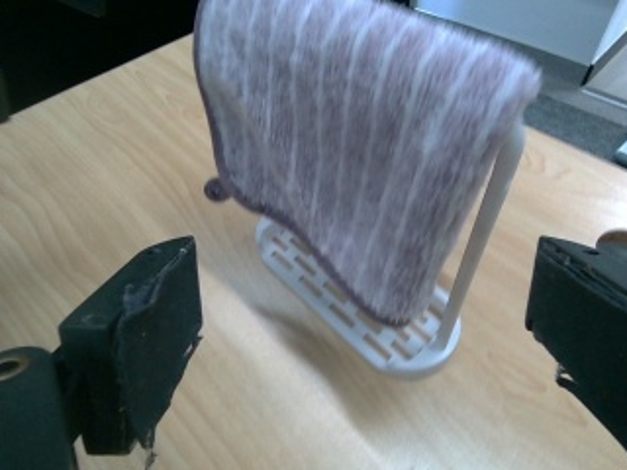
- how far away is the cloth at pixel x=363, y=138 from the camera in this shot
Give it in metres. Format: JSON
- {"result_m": 0.156}
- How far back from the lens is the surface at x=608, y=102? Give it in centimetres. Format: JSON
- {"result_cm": 135.9}
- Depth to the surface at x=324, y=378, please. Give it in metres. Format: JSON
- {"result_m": 0.263}
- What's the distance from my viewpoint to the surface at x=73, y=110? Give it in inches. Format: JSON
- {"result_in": 18.6}
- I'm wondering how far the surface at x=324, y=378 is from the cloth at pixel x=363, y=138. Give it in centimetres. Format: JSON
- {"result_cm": 16.5}
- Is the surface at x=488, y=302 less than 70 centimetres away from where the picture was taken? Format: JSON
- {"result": true}
